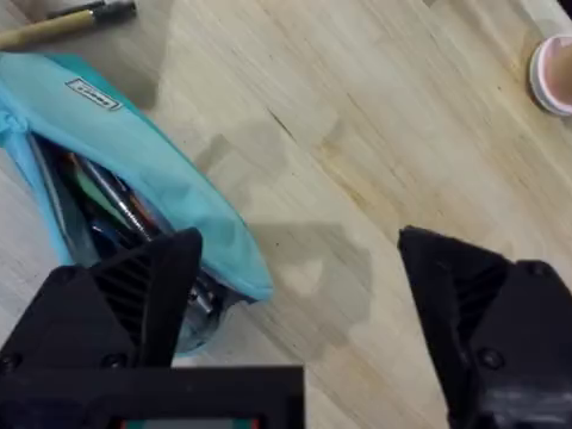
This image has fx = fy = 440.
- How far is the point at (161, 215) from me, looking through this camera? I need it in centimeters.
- 26.5 cm
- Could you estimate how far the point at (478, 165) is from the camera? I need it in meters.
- 0.421 m
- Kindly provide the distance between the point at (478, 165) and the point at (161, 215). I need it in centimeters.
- 31.0 cm
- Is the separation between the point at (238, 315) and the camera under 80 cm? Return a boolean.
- true
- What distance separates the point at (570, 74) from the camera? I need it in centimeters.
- 39.6 cm
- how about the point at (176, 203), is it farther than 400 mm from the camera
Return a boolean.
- false
